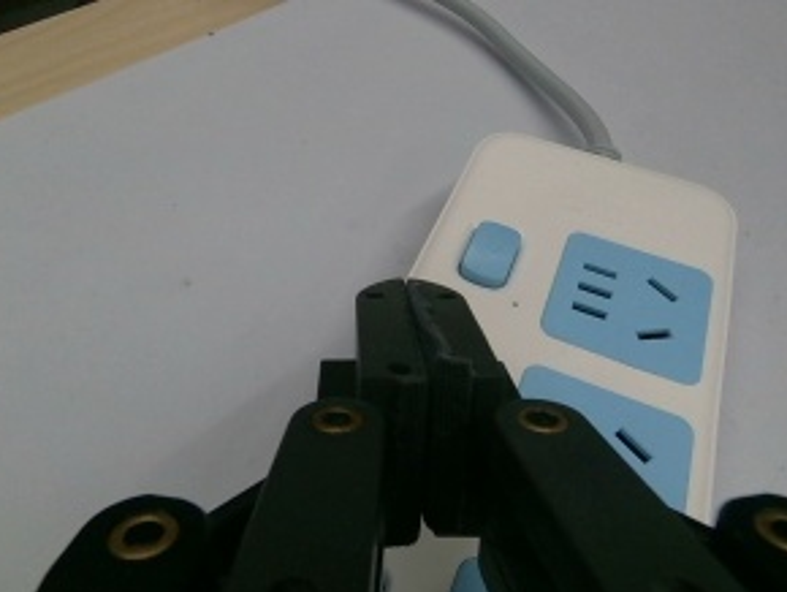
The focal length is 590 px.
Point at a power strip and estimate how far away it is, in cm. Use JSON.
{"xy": [587, 357], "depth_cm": 12.7}
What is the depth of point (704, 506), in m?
0.11
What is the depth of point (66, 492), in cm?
13.7
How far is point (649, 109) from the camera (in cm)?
22.6
